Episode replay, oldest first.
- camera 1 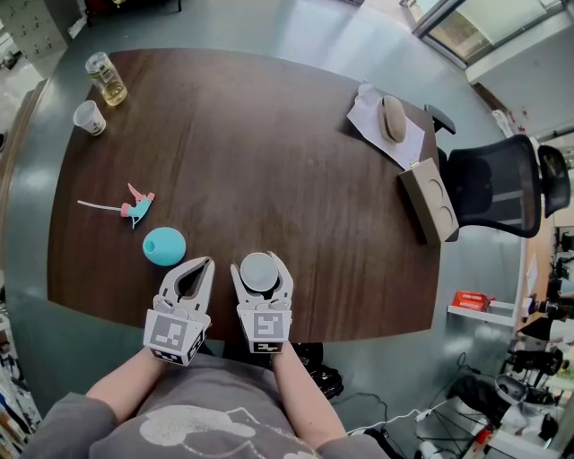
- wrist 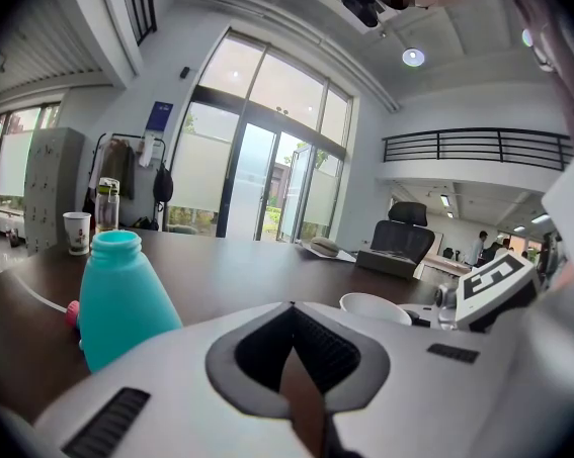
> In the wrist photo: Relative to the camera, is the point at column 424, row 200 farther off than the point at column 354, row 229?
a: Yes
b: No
a: Yes
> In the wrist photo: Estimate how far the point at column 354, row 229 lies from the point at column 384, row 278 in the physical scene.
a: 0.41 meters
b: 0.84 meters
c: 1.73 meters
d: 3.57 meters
d: 3.57 meters
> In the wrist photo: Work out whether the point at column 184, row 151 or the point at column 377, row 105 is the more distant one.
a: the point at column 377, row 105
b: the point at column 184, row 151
a: the point at column 377, row 105
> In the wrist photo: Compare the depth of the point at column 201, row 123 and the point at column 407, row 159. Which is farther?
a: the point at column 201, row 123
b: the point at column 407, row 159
b: the point at column 407, row 159
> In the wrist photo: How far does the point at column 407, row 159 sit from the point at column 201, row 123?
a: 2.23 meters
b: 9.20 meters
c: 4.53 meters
c: 4.53 meters
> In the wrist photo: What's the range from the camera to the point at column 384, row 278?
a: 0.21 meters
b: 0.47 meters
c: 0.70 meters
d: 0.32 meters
b: 0.47 meters
